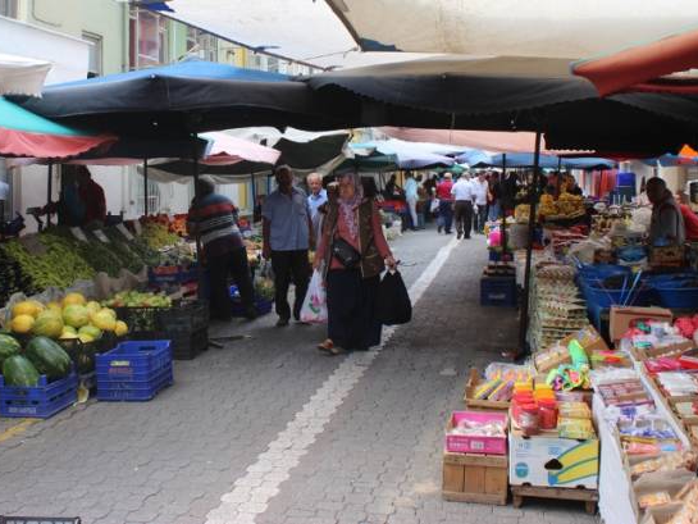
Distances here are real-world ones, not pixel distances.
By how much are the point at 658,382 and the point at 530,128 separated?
599cm

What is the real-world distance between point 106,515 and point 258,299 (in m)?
7.38

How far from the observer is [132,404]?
7.62 meters

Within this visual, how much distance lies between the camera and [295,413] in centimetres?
736

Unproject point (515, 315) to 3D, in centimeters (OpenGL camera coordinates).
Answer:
(219, -71, -1266)

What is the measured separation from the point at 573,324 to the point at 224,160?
7.05m

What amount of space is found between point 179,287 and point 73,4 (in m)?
7.89

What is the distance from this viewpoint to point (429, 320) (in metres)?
12.2

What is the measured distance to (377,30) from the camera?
8.20 m

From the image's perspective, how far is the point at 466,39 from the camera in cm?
796

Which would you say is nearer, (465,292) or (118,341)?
(118,341)

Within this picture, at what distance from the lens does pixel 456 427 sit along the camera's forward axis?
5703mm

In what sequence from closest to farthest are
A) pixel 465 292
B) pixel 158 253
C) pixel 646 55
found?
pixel 646 55
pixel 158 253
pixel 465 292

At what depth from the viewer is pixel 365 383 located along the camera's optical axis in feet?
27.6

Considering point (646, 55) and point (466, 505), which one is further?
point (466, 505)

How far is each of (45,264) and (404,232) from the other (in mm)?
24000

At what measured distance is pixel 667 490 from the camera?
410cm

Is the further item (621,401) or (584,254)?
(584,254)

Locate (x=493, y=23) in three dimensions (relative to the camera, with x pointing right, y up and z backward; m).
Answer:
(1.13, 1.86, -7.46)

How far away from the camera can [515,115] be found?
10164mm

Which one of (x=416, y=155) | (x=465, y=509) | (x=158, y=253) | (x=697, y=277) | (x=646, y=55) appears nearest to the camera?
(x=646, y=55)

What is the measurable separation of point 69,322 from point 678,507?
5.99 metres

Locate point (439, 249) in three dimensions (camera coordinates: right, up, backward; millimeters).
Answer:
(2344, 332, -24647)
